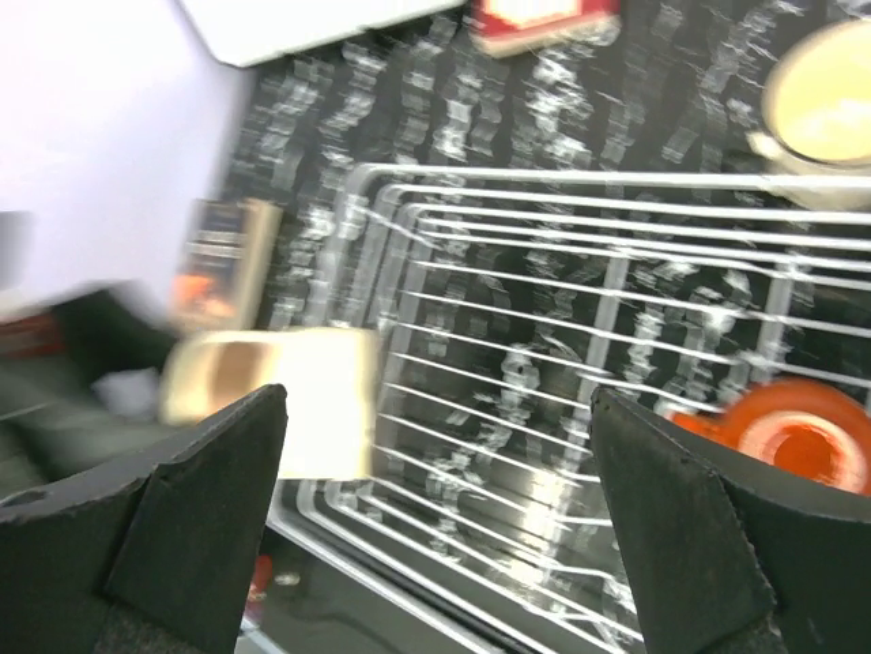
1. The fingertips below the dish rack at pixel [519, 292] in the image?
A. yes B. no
A
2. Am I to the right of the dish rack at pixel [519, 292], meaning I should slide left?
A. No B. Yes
A
